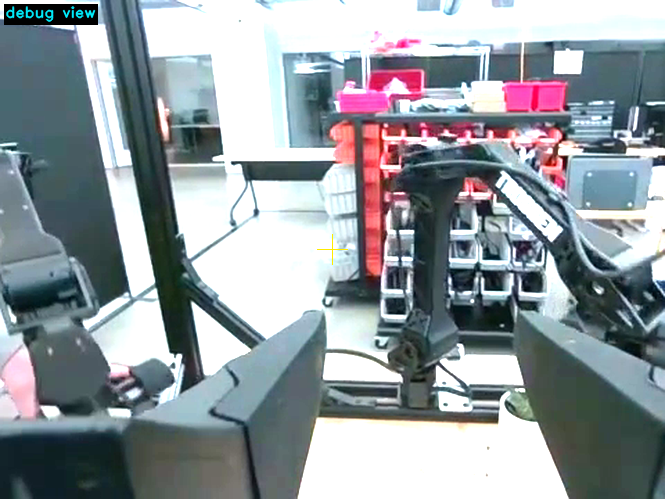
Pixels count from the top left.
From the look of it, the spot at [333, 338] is 2.43 meters from the camera.
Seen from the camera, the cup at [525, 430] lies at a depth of 0.55 meters.
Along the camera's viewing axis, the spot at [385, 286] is 2.40 meters out.
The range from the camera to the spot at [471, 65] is 3.95 meters.
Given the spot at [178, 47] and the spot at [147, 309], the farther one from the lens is the spot at [178, 47].
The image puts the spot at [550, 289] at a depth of 2.75 meters.
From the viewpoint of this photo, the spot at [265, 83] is 5.04 meters away.
